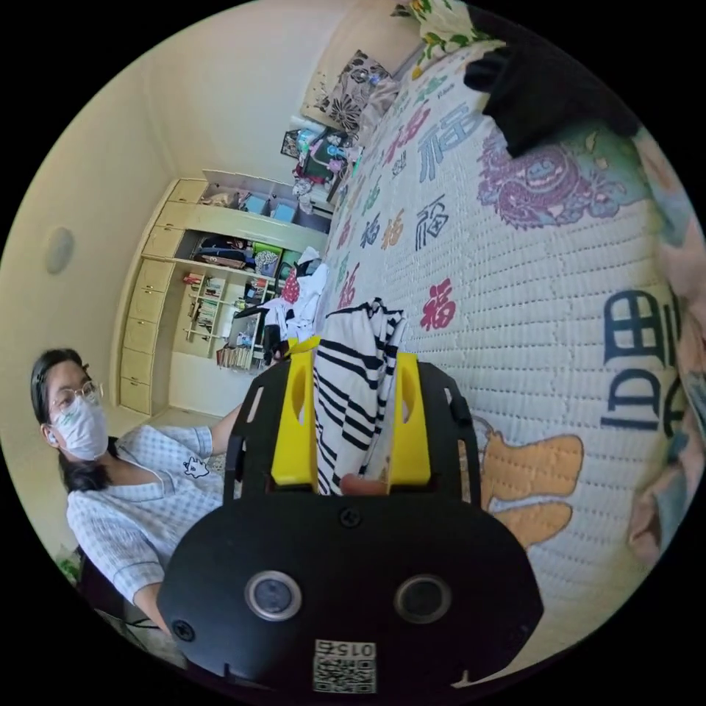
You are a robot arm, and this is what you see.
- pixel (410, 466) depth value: 6 cm
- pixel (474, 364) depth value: 12 cm
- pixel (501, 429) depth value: 10 cm
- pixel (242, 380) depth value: 267 cm
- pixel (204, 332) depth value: 241 cm
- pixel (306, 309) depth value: 76 cm
